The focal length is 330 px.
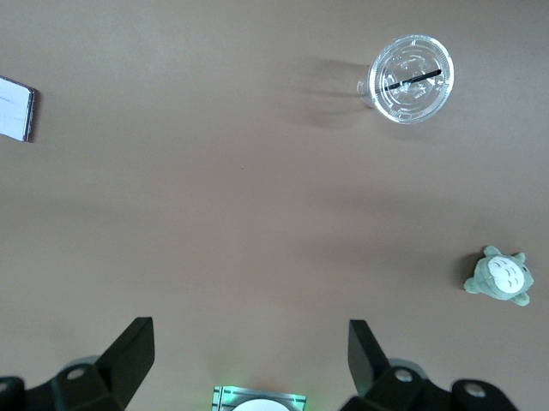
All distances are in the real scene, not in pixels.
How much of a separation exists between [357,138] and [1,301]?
2.398 ft

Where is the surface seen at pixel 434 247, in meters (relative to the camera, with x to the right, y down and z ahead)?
(0.287, 0.075, 0.601)

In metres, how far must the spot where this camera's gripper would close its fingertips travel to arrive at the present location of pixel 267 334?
0.529

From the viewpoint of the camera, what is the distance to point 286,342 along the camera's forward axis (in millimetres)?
662

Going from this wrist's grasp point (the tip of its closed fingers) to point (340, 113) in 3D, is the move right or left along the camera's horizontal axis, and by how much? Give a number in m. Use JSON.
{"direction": "right", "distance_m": 0.114}

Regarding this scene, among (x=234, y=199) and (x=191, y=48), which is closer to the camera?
(x=191, y=48)

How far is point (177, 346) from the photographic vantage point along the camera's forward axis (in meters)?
0.665

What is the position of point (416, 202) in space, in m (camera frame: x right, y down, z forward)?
(0.243, -0.008, 0.576)

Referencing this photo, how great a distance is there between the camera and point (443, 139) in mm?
544

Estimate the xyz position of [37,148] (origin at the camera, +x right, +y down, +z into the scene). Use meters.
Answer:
(-0.398, -0.097, 0.546)

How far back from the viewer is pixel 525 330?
0.655 meters

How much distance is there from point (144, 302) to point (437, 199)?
57.2cm

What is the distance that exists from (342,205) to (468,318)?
13.85 inches

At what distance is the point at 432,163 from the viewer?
55.6 cm

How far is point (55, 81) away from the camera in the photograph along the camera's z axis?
1.691 ft

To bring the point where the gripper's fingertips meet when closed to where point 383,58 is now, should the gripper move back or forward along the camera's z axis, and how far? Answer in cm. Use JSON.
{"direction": "forward", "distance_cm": 22.5}

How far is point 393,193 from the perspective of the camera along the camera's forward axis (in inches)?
22.48

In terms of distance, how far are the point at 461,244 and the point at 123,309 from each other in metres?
0.648

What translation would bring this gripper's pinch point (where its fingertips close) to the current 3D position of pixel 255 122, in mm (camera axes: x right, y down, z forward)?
(-24, -195, 371)

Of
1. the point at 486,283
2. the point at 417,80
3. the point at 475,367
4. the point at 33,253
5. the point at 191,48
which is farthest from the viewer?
the point at 475,367

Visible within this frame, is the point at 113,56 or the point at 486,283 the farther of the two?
the point at 486,283

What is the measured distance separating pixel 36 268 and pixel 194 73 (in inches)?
18.31

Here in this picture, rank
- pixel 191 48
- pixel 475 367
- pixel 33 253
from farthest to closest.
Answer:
pixel 475 367, pixel 33 253, pixel 191 48

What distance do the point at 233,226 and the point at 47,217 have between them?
1.084 feet

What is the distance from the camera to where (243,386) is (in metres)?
0.697

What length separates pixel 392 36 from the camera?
0.499 metres

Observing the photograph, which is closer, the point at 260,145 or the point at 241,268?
the point at 260,145
